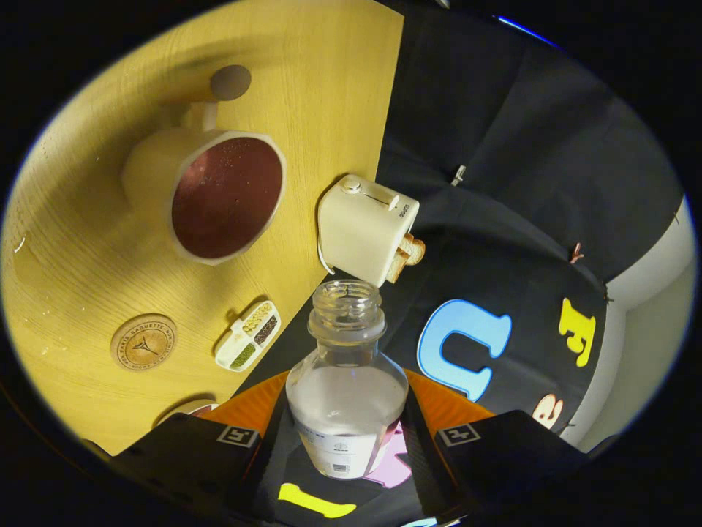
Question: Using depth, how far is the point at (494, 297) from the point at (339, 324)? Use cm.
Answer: 77.1

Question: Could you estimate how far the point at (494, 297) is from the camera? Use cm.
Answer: 68.8

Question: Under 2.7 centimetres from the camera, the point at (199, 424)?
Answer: No.

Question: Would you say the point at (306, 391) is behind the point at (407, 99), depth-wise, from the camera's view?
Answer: No.

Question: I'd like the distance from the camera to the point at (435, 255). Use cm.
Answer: 75.3

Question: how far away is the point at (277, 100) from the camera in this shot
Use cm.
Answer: 19.1

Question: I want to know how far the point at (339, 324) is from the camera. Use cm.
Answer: 9.4

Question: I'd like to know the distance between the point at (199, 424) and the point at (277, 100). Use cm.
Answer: 30.5

